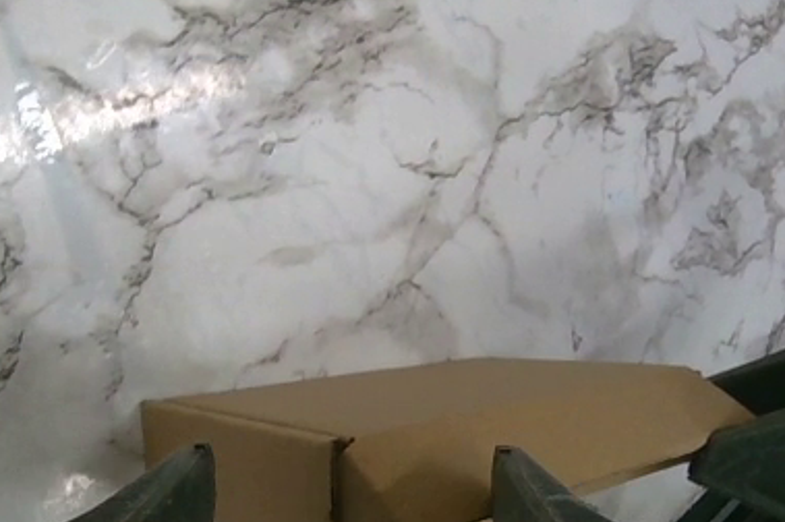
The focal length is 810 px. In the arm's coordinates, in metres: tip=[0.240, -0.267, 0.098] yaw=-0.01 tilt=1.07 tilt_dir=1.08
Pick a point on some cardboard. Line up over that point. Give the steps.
Cardboard: at (344, 469)
Where the gripper would land: (349, 466)
Offset right in the picture ≈ -0.002 m
Offset up in the picture ≈ 0.000 m
Picture right, in the arm's axes = (cos(yaw), sin(yaw)) = (cos(-0.01), sin(-0.01)) = (1.000, -0.010)
Picture up, in the arm's axes = (-sin(yaw), cos(yaw)) = (0.010, 1.000)
Move = offset right × picture right + offset up × picture up = -0.002 × (1.000, -0.010) + 0.000 × (0.010, 1.000) = (-0.002, 0.000) m
Target = tip + move = (0.240, -0.267) + (-0.002, 0.000) = (0.238, -0.267) m
Length of the move = √((-0.002)² + 0.000²) = 0.002 m
Lined up to begin with (within 0.02 m)? 0.002 < 0.02, so yes
